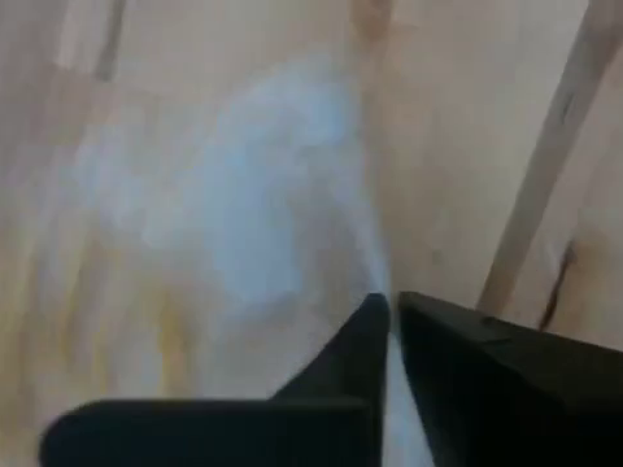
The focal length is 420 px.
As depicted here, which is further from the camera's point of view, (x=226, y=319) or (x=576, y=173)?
(x=226, y=319)

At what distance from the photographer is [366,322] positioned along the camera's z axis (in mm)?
82

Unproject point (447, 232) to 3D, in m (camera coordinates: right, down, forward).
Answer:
(0.036, 0.000, 0.108)

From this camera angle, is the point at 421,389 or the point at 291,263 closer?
the point at 421,389

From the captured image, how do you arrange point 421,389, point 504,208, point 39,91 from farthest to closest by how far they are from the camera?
point 39,91 → point 504,208 → point 421,389

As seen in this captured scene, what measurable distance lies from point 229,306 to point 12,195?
0.240 ft

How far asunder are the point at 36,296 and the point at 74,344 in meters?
0.018

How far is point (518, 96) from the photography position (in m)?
0.102

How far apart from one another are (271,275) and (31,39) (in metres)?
0.097

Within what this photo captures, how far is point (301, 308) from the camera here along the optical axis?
0.116 metres

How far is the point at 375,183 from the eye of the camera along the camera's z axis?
0.110 metres

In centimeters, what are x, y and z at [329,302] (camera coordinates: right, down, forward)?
(0.5, 1.9, 11.4)

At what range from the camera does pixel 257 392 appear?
0.121m

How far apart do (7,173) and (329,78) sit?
0.099 m

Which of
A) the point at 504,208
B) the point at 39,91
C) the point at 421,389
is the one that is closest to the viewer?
the point at 421,389

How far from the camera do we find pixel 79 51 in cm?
12.5

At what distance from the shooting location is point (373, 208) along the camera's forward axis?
111mm

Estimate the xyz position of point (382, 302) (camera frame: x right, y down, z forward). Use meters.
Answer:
(0.016, 0.016, 0.096)

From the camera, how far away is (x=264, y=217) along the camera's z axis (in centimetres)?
11.6

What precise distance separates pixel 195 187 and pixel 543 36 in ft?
0.326

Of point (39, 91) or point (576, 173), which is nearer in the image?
point (576, 173)

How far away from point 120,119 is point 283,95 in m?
0.048

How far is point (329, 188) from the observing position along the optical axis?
0.369ft
